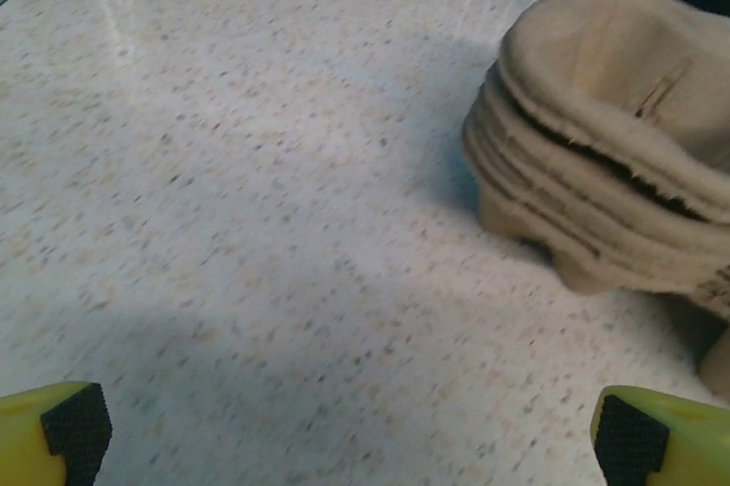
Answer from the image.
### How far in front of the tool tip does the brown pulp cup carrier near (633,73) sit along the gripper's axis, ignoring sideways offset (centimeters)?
14.0

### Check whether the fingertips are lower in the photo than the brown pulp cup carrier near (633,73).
yes

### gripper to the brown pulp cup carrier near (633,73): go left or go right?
right

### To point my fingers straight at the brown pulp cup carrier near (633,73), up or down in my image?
up

